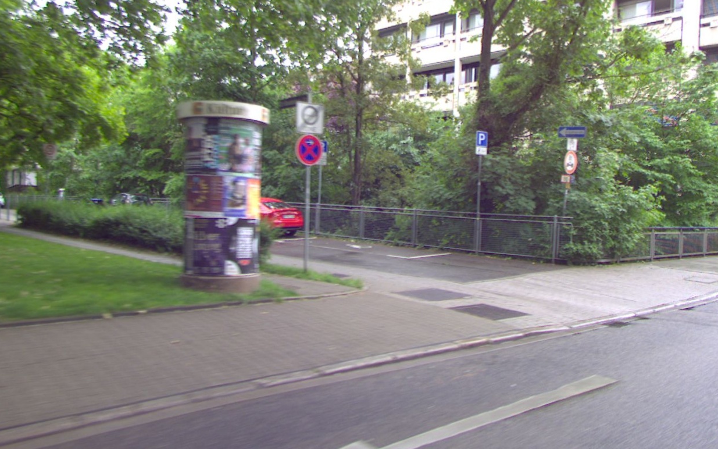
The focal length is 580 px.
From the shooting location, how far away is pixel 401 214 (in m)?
19.4

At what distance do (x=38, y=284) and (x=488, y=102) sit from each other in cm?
1413

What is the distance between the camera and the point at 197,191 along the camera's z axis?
8757mm

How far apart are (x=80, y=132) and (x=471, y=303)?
1835 centimetres

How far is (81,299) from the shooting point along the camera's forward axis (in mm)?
7143

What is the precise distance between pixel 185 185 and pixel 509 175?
39.3ft

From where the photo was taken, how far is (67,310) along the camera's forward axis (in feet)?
22.1

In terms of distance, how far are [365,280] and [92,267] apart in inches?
198

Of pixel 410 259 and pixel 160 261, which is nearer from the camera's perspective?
pixel 160 261

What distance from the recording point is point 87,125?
19.9 m

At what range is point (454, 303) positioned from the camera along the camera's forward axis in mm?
8996

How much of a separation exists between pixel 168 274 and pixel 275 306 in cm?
255

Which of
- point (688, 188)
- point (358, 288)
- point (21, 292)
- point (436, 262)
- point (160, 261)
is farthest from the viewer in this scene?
point (688, 188)

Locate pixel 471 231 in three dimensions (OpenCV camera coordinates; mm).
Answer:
(3633, 223, 18746)

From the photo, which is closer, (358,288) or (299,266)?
(358,288)

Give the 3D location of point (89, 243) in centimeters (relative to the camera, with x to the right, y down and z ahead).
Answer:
(-751, 52, 1589)

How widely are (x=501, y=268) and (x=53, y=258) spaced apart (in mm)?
9652

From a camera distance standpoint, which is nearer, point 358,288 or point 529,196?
point 358,288

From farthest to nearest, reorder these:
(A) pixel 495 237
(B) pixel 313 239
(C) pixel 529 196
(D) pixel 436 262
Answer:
1. (B) pixel 313 239
2. (A) pixel 495 237
3. (C) pixel 529 196
4. (D) pixel 436 262

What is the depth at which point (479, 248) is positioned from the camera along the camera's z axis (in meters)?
18.6

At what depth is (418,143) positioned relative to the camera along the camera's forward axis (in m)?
29.9

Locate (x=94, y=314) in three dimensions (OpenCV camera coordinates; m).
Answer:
(-3.16, 1.04, 6.83)

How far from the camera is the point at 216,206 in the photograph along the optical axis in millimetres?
8712
